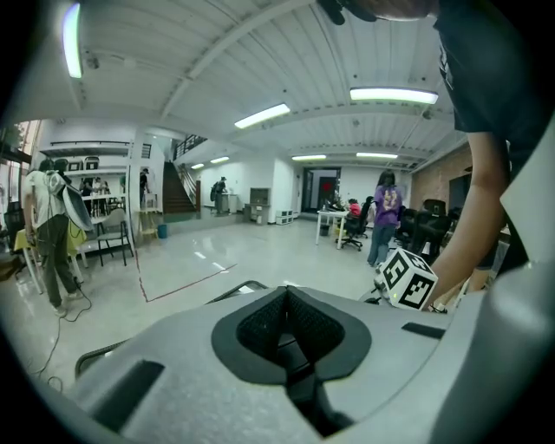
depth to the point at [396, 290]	15.1 centimetres
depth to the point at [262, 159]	425.5 centimetres
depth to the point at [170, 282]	115.1 centimetres
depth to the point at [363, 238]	361.2 centimetres
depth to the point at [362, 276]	165.3 centimetres
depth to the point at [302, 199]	603.9 centimetres
